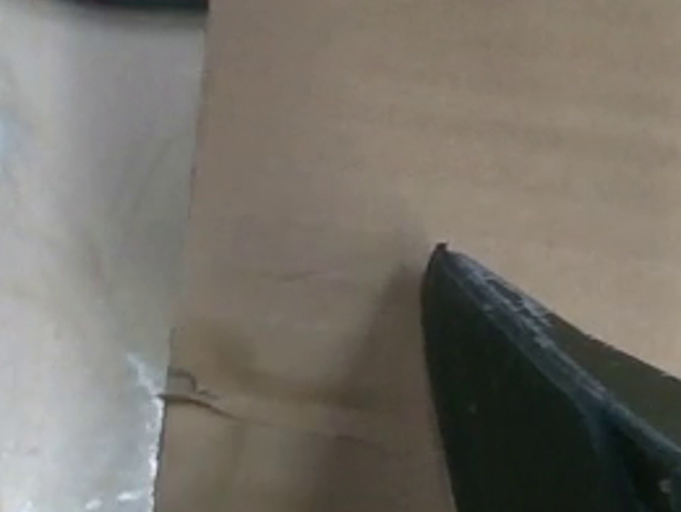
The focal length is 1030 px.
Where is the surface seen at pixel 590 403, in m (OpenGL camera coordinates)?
(0.022, -0.013, -0.096)

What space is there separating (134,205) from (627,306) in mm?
192

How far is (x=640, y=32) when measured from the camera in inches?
6.96

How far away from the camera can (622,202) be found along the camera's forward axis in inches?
6.77

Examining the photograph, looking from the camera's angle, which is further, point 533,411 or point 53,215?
point 53,215

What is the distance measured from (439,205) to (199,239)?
38 millimetres

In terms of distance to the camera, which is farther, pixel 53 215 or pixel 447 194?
pixel 53 215

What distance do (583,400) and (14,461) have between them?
261 mm

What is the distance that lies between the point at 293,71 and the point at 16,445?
8.10 inches

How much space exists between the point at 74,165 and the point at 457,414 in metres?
0.21

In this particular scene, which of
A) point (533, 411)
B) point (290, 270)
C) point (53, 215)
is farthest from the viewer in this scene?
point (53, 215)

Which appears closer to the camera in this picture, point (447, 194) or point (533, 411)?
point (533, 411)

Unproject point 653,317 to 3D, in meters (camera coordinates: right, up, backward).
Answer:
(0.049, -0.009, -0.171)

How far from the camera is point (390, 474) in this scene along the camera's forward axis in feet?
0.52

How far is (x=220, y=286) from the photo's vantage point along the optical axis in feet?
0.50

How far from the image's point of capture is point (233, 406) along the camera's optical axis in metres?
0.15

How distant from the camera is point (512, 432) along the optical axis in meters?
0.11

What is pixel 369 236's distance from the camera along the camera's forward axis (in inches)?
6.32

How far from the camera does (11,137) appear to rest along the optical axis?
310mm

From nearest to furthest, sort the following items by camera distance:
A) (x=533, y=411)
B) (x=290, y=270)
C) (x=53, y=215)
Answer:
(x=533, y=411) < (x=290, y=270) < (x=53, y=215)

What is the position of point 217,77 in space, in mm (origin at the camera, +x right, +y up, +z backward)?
(-19, 28, -157)

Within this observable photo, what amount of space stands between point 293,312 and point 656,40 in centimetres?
7.8

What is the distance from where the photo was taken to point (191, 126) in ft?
1.08
